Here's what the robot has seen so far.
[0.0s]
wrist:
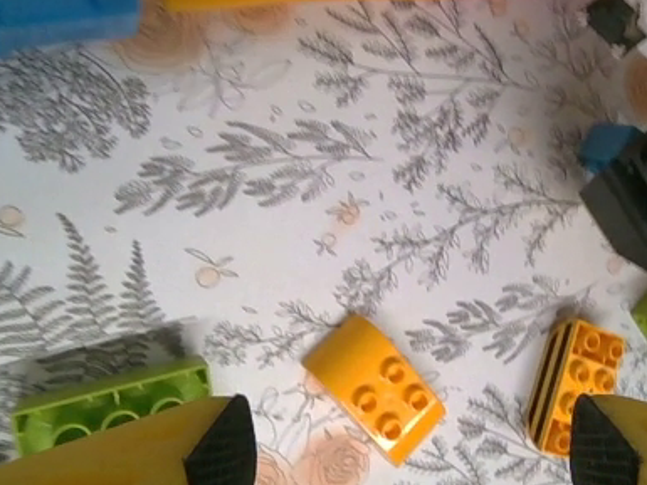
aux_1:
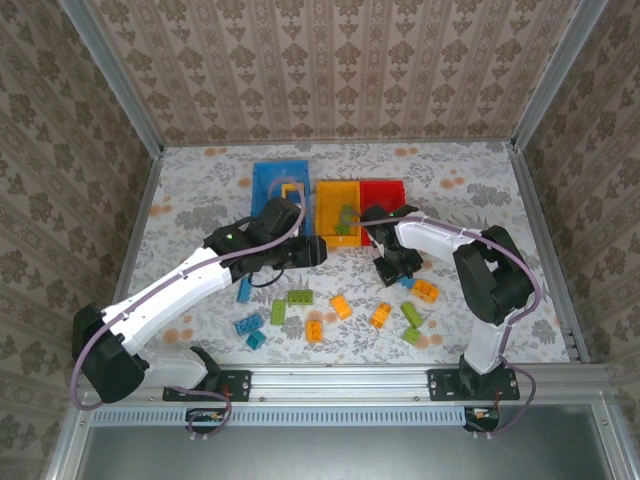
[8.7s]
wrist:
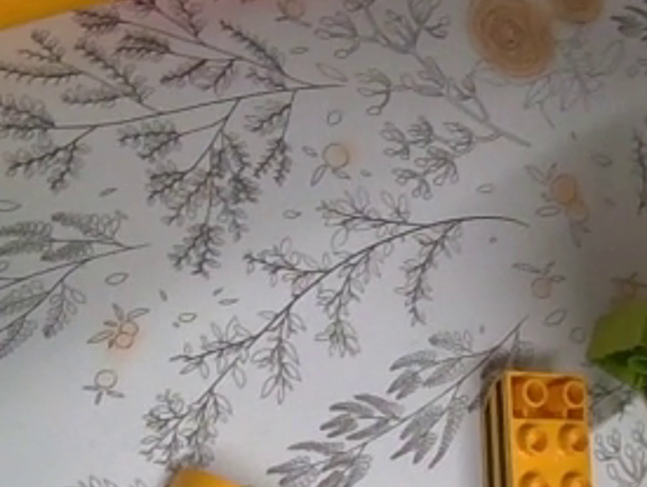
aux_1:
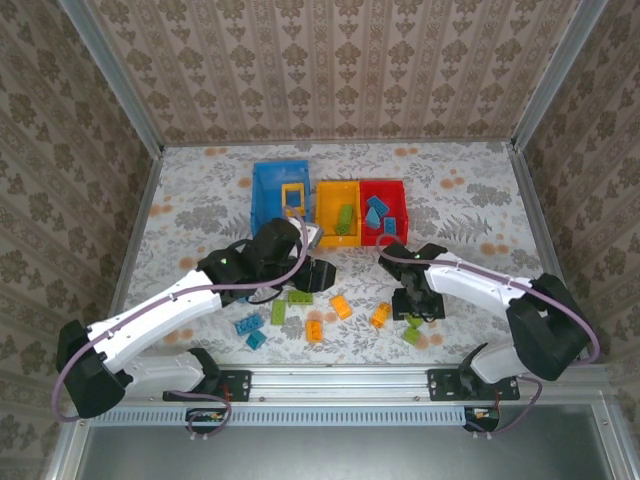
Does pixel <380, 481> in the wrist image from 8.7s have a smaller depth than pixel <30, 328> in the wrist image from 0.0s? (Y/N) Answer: N
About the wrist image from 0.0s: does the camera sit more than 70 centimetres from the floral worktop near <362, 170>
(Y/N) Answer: N
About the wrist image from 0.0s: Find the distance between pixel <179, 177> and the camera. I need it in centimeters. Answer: 26.4 centimetres
